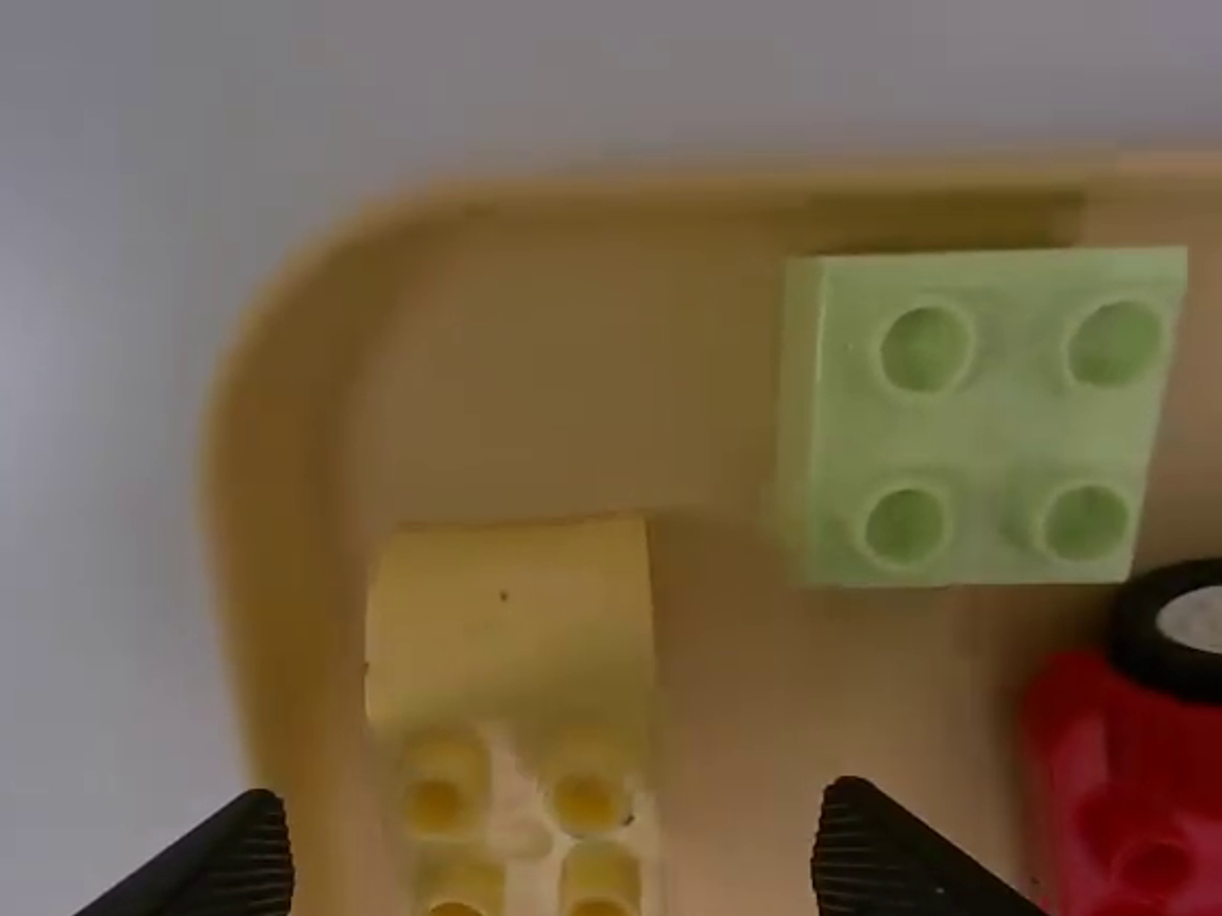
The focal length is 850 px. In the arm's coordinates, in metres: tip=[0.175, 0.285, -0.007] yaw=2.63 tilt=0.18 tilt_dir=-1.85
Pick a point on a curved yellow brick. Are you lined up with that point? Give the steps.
Curved yellow brick: at (509, 623)
Going straight down, the gripper lands at: (555, 830)
Gap right in the picture ~ -0.005 m
Gap up in the picture ~ 0.025 m
Picture right, in the arm's axes = (cos(yaw), sin(yaw)) = (cos(2.63), sin(2.63)) = (-0.872, 0.490)
Picture up, in the arm's axes = (-sin(yaw), cos(yaw)) = (-0.490, -0.872)
Move = gap right * picture right + gap up * picture up = -0.005 * (-0.872, 0.490) + 0.025 * (-0.490, -0.872) = (-0.008, -0.024) m
New position = tip + move = (0.175, 0.285) + (-0.008, -0.024) = (0.167, 0.261) m
Length of the move = sqrt((-0.008)**2 + (-0.024)**2) = 0.025 m
Lined up (within 0.02 m)? 0.025 >= 0.02, so no
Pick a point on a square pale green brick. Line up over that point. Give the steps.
Square pale green brick: at (992, 421)
Going straight down, the gripper lands at: (555, 830)
Gap right in the picture ~ 0.041 m
Gap up in the picture ~ 0.047 m
Picture right, in the arm's axes = (cos(yaw), sin(yaw)) = (cos(2.63), sin(2.63)) = (-0.872, 0.490)
Picture up, in the arm's axes = (-sin(yaw), cos(yaw)) = (-0.490, -0.872)
Move = gap right * picture right + gap up * picture up = 0.041 * (-0.872, 0.490) + 0.047 * (-0.490, -0.872) = (-0.059, -0.021) m
New position = tip + move = (0.175, 0.285) + (-0.059, -0.021) = (0.116, 0.264) m
Length of the move = sqrt((-0.059)**2 + (-0.021)**2) = 0.063 m
Lined up before moving (within 0.02 m)? 0.063 >= 0.02, so no
